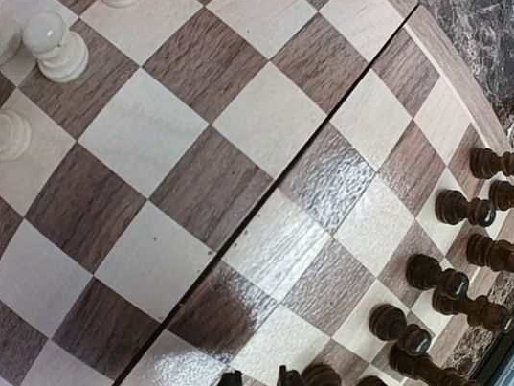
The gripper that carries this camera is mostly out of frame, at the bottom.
Query: If we only count the gripper's forward direction, how far is the small dark brown turned pawn at 322,378 from the fingertips?
Result: 17 mm
Query: What lateral correction lines the TCP up with the small dark brown turned pawn at 322,378?
Result: right: 25 mm
